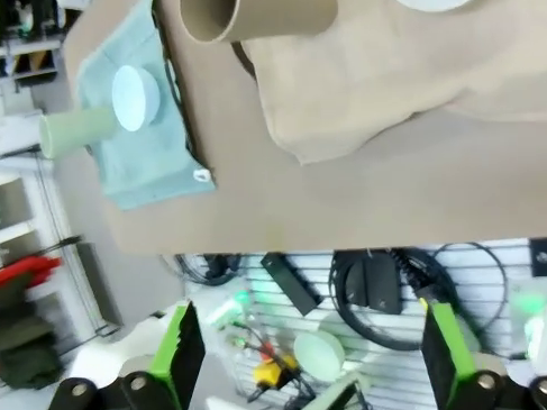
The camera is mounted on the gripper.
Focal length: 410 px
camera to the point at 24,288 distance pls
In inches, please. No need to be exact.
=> 138
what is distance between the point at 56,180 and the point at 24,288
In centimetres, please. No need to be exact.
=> 117
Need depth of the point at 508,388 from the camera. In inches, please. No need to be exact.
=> 3
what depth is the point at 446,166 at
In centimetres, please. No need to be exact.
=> 40
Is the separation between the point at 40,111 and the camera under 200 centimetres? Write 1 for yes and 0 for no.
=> 0
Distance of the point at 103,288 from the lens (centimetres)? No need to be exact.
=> 388
